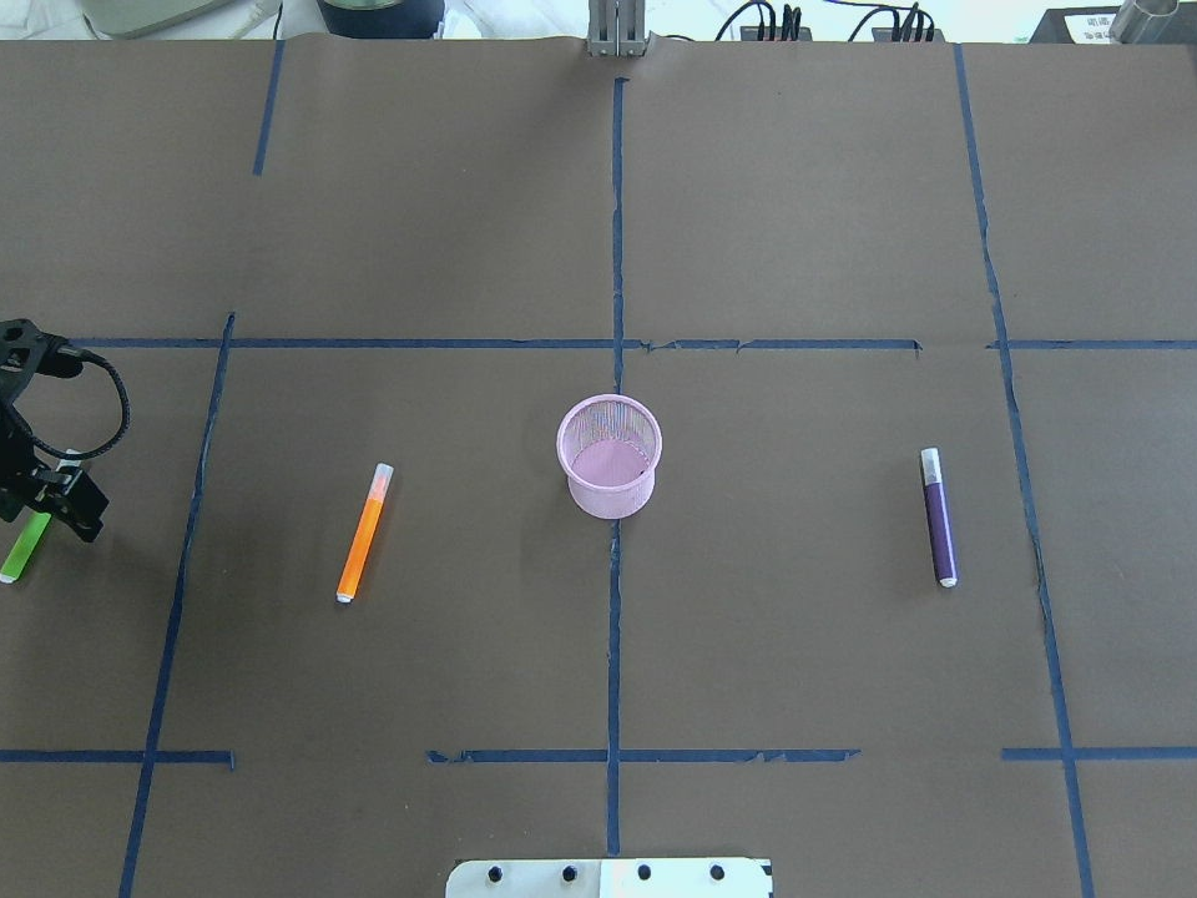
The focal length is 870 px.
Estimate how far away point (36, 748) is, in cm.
75.1
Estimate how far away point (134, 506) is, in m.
0.829
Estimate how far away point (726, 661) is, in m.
0.784
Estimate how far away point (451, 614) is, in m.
0.799
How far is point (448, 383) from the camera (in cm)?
88.8
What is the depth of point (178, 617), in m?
0.795
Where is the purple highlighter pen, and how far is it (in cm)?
(940, 530), 82.4 cm
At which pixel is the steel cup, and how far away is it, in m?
(1132, 24), 1.080 m
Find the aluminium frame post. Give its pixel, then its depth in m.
(616, 28), 0.989 m
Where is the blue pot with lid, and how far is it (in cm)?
(362, 19), 109.6 cm
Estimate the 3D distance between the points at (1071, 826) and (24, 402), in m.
1.050
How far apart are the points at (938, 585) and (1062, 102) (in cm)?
60.9
